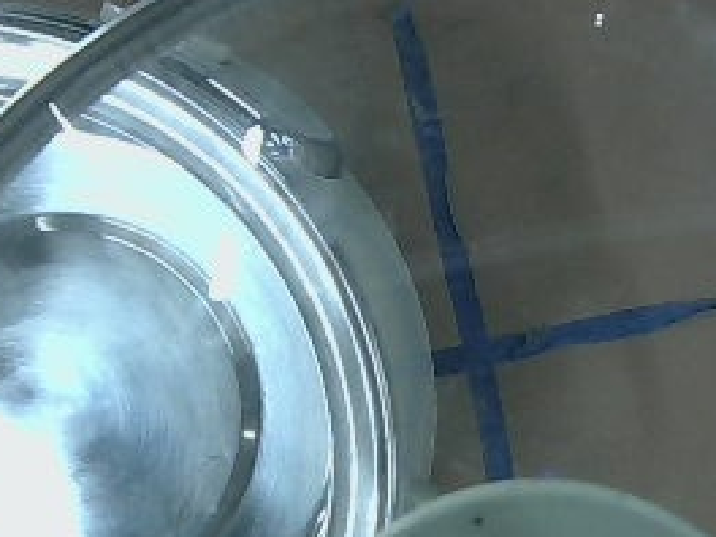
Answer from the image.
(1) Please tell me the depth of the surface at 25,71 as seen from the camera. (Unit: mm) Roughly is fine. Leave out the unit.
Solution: 340
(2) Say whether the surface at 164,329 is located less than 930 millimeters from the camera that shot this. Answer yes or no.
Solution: Yes.
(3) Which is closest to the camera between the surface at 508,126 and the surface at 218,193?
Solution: surface at 218,193
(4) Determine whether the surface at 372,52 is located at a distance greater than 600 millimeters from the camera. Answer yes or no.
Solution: No.
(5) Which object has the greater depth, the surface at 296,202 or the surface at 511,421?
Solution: surface at 511,421
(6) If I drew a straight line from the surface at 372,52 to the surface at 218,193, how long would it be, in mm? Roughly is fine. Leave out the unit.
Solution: 117
